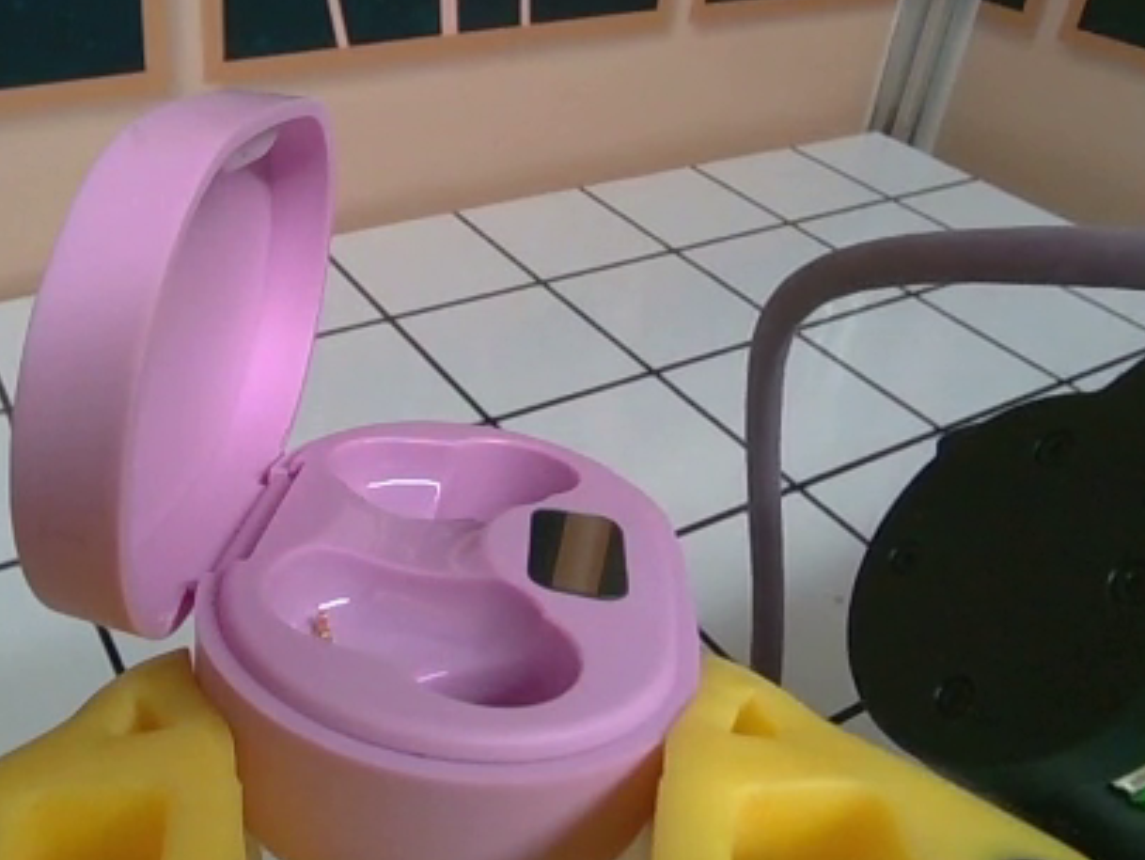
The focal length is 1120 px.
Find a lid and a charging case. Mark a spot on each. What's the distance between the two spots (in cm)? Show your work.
Lid: pixel (105, 438), depth ≈ 6.9 cm
Charging case: pixel (449, 652), depth ≈ 9.0 cm
Difference across the image ≈ 2.9 cm
Depth difference = 9.0 - 6.9 = 2.1 cm
Straight-line distance = √(difference across the image² + depth difference²) = √(2.9² + 2.1²) = 3.6 cm
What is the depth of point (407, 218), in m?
0.718
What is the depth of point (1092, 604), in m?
0.138
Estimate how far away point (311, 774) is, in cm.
7.4
